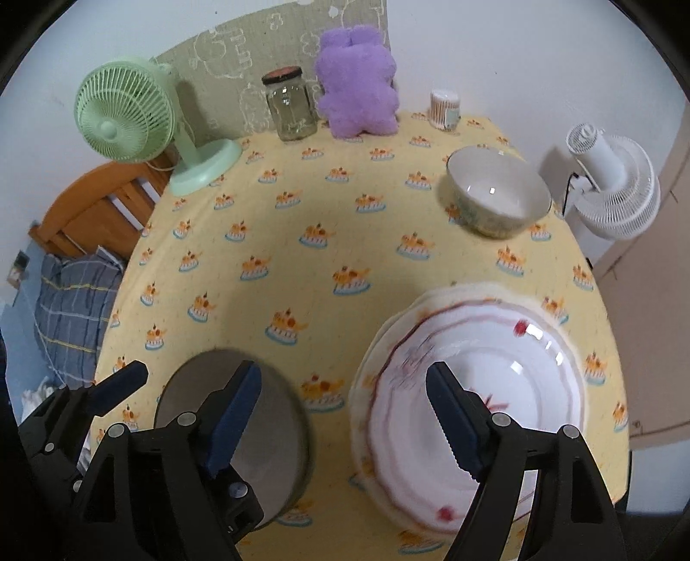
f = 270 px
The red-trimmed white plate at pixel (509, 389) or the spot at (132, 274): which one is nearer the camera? red-trimmed white plate at pixel (509, 389)
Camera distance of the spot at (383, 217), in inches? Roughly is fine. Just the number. 12
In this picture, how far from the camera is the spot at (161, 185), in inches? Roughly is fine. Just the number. 21
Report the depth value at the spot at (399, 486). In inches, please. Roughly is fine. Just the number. 5
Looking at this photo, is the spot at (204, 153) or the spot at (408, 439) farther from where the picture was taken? spot at (204, 153)
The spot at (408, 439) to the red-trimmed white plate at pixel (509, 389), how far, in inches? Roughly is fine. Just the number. 4
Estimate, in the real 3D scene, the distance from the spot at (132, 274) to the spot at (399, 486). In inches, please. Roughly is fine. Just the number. 18
